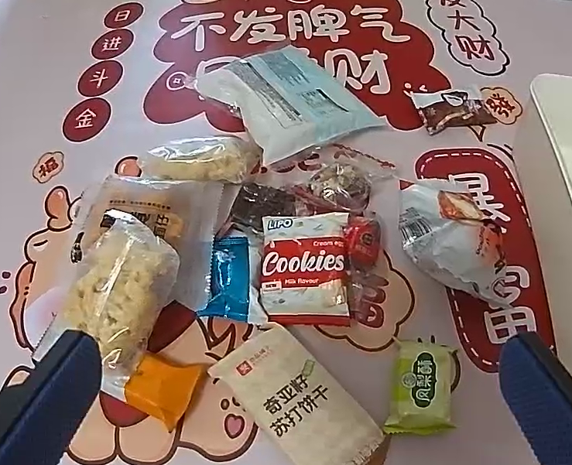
- depth to the green packet @ (423, 386): 28.9 centimetres
- 3D distance between the puffed-snack bag @ (119, 288) and the blue-white bag @ (289, 97): 22.2 centimetres
- depth reading for the surface at (176, 8): 55.5 centimetres
- closer one (the blue-white bag @ (289, 97), the orange packet @ (164, 386)): the orange packet
- the cracker packet @ (306, 411) depth (from camera): 28.7 centimetres
- depth at the puffed-snack bag @ (119, 288): 28.7 centimetres
- depth diff the surface at (415, 358) - the surface at (542, 357): 20.7 centimetres
- viewer distance to the surface at (16, 313): 34.1 centimetres
